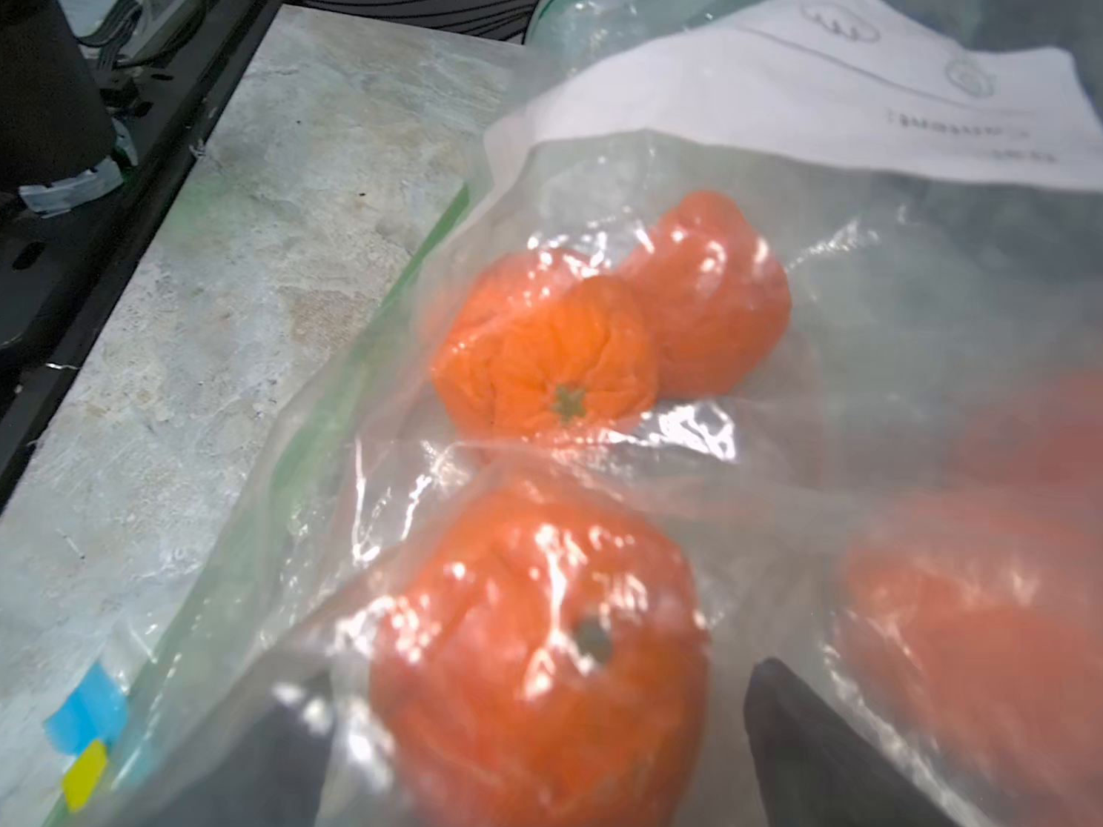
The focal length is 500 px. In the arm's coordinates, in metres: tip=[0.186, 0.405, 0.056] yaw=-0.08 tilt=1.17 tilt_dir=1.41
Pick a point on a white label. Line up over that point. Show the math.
White label: pixel (818, 80)
Spot straight below the gripper: (531, 689)
Offset right in the picture ≈ 0.055 m
Offset up in the picture ≈ 0.110 m
Picture right, in the arm's axes = (cos(yaw), sin(yaw)) = (cos(-0.08), sin(-0.08)) = (0.997, -0.080)
Picture up, in the arm's axes = (-sin(yaw), cos(yaw)) = (0.080, 0.997)
Move = offset right * picture right + offset up * picture up = 0.055 * (0.997, -0.080) + 0.110 * (0.080, 0.997) = (0.064, 0.105) m
Target = tip + move = (0.186, 0.405) + (0.064, 0.105) = (0.250, 0.510) m
Length of the move = sqrt(0.064^2 + 0.105^2) = 0.123 m
Lined up before the move (within 0.02 m)? 0.123 >= 0.02, so no
